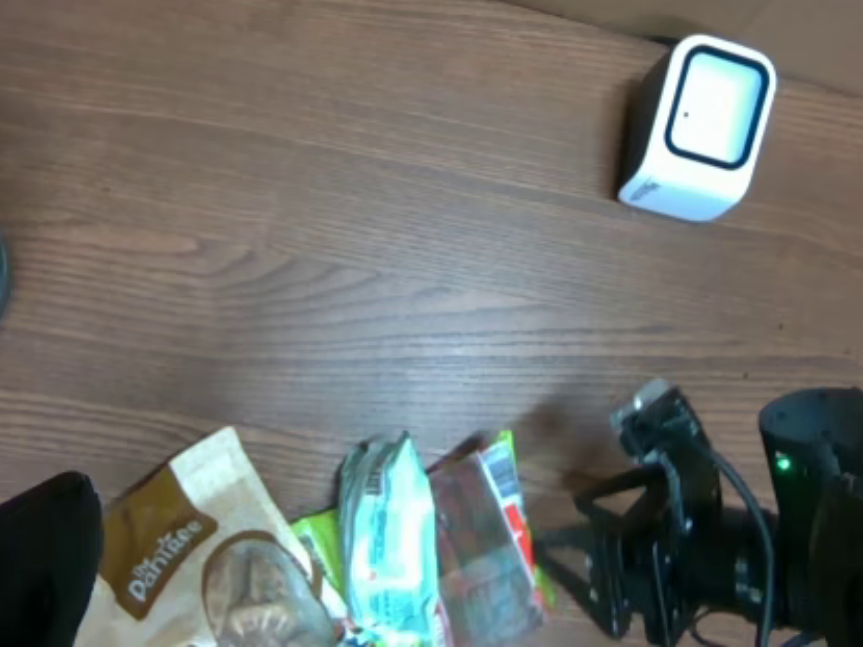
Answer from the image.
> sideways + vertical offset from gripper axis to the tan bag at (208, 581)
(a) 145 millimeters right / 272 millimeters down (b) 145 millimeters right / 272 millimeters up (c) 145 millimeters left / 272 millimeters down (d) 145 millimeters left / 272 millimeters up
(c) 145 millimeters left / 272 millimeters down
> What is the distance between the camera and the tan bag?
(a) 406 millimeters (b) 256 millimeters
(a) 406 millimeters
